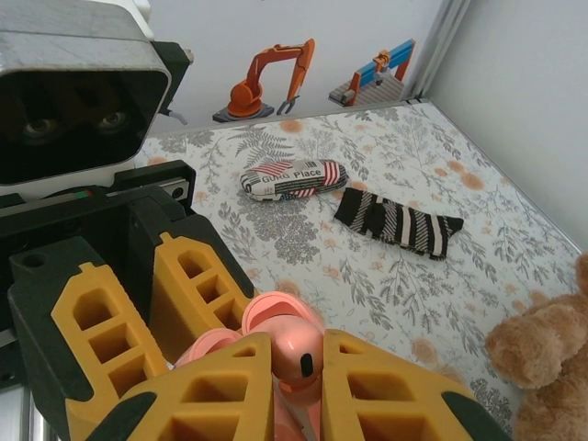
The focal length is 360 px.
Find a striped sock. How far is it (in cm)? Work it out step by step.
Location: (387, 220)
Edges: (338, 207), (447, 239)
Size in the image = √((447 − 338)² + (239 − 207)²) = 114 px
Actual size ≈ 16.1 cm
Distance from the camera = focal length × actual size ÷ size in the image = 360 × 16.1 ÷ 114 = 50.8 cm
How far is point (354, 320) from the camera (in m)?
0.434
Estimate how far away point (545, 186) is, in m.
0.631
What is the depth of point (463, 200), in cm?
59.2
